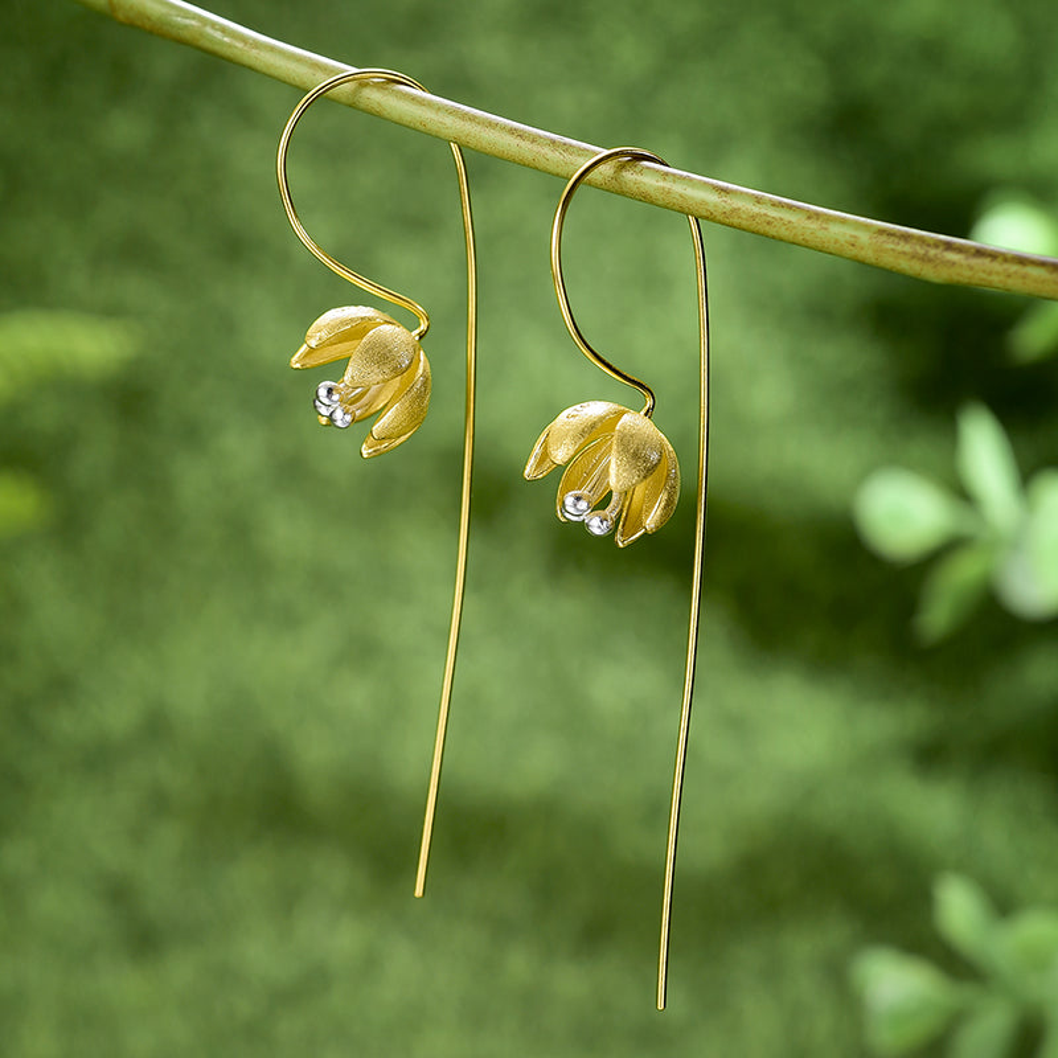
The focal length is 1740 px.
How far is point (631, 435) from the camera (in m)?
0.11
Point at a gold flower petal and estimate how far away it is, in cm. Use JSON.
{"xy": [651, 499], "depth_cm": 11.1}
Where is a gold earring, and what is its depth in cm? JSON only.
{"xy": [631, 484], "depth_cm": 10.9}
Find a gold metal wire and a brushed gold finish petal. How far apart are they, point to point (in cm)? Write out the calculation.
Gold metal wire: at (697, 524), depth ≈ 11.0 cm
Brushed gold finish petal: at (337, 335), depth ≈ 11.4 cm
Gap across the image ≈ 2.6 cm
Depth gap = 11.4 - 11.0 = 0.4 cm
Straight-line distance = sqrt(gap across the image^2 + depth gap^2) = sqrt(2.6^2 + 0.4^2) = 2.6 cm
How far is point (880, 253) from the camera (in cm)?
10.0
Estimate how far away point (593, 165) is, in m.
0.10
